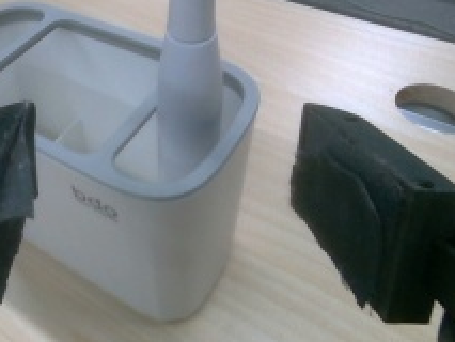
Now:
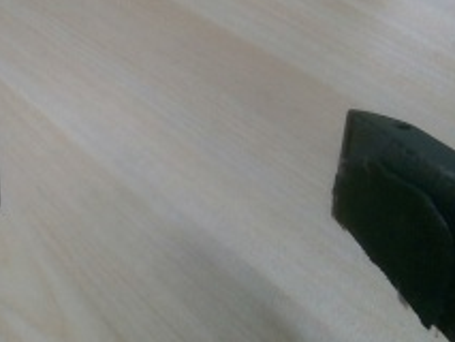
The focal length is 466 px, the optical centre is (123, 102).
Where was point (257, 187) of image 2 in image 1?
out of view
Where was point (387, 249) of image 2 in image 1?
on the gripper
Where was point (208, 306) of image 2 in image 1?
out of view
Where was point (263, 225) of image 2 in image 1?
out of view
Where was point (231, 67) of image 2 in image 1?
out of view
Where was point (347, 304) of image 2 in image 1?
out of view
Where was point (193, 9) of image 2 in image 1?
out of view
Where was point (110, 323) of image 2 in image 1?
out of view
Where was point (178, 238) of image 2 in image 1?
out of view
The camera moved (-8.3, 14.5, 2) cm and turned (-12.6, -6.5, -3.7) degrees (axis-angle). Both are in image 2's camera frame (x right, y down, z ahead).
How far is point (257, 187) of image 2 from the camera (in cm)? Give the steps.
Same point in image 1: out of view, so can't triangulate
Estimated depth ≈ 16.0 cm
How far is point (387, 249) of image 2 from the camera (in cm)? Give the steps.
Same point in image 1: it moves with the camera, so can't triangulate
Estimated depth ≈ 8.1 cm
